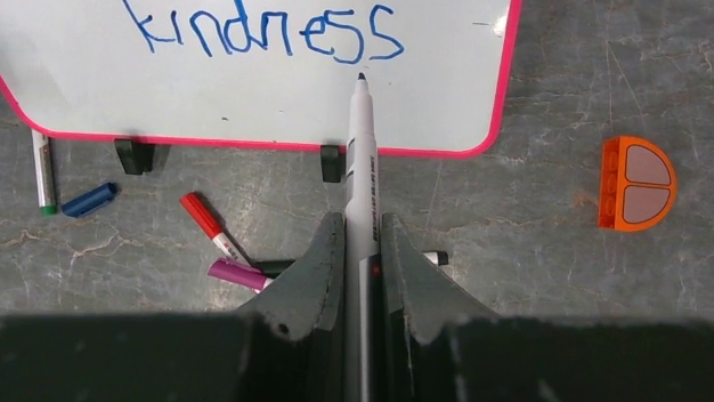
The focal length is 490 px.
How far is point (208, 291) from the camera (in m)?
0.376
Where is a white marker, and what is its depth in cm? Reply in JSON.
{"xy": [362, 216], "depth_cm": 12.6}
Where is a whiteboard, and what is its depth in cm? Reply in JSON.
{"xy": [177, 16], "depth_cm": 29.6}
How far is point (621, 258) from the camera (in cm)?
35.4
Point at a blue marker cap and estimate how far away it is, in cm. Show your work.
Pixel: (87, 203)
Edge pixels: (65, 214), (117, 188)
Apparent size = sqrt((117 - 65)^2 + (214 - 188)^2) = 58 px
Physical size: about 4.4 cm
Distance = focal length * physical size / apparent size = 490 * 4.4 / 58 = 37.2 cm
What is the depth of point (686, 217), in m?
0.352
